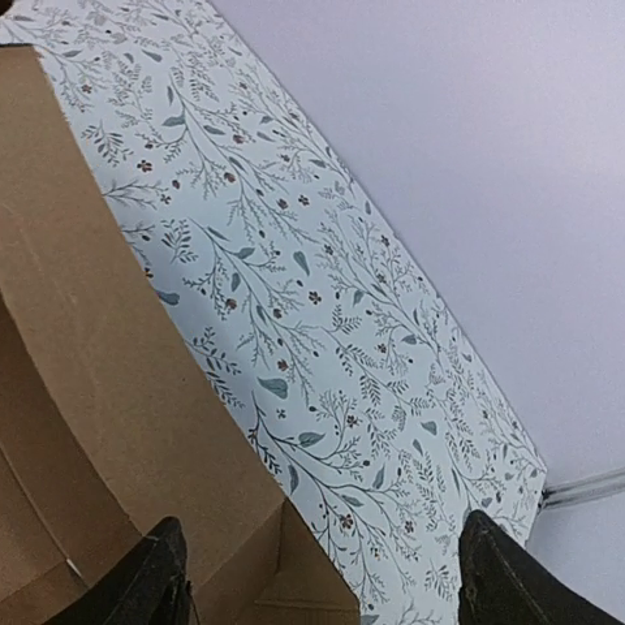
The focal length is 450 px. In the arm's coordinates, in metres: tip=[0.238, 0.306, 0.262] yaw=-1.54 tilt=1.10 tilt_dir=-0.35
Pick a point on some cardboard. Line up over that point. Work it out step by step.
Cardboard: pixel (33, 435)
Where the gripper would land: (204, 541)
Gap right in the image ~ -0.067 m
Gap up in the image ~ 0.061 m
Image right, in the arm's axes = (cos(yaw), sin(yaw)) = (cos(-1.54), sin(-1.54)) = (0.031, -1.000)
Image up, in the arm's axes = (-sin(yaw), cos(yaw)) = (1.000, 0.031)
Move = gap right * image right + gap up * image up = -0.067 * (0.031, -1.000) + 0.061 * (1.000, 0.031) = (0.059, 0.069) m
Goal = tip + move = (0.238, 0.306) + (0.059, 0.069) = (0.297, 0.375) m
Distance to move = sqrt(0.059**2 + 0.069**2) = 0.091 m
Lined up to begin with (within 0.02 m)? 0.091 >= 0.02, so no
